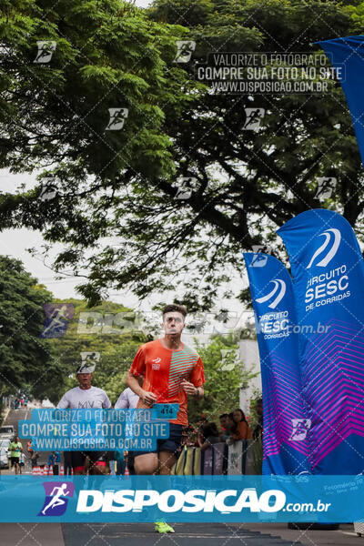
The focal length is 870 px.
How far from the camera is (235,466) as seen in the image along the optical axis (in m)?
11.9

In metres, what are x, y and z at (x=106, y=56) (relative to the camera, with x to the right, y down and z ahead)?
(-1.06, -3.06, 12.38)

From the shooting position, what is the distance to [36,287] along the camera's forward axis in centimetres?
1886

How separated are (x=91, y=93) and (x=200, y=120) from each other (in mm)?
5408

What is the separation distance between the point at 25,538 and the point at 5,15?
6.34 m

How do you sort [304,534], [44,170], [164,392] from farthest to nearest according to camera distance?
1. [44,170]
2. [304,534]
3. [164,392]

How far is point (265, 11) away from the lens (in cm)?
1653

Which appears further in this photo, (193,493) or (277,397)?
(277,397)

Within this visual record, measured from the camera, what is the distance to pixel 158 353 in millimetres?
7281

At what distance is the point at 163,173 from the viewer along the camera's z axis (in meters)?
13.3

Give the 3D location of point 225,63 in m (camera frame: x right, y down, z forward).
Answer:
(0.78, -3.80, 15.85)

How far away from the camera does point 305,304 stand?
7.65 m

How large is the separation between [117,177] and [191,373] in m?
6.58

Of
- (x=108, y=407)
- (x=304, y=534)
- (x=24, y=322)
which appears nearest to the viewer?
(x=304, y=534)

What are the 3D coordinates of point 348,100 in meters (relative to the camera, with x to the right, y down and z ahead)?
(1.07, -1.10, 5.59)

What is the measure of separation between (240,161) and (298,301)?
401 inches

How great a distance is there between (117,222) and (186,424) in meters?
10.6

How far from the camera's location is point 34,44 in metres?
11.2

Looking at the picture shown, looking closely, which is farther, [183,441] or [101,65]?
[101,65]

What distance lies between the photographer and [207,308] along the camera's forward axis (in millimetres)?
18094

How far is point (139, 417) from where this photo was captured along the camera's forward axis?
7125mm

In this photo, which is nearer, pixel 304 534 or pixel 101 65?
pixel 304 534

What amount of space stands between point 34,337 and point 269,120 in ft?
33.2
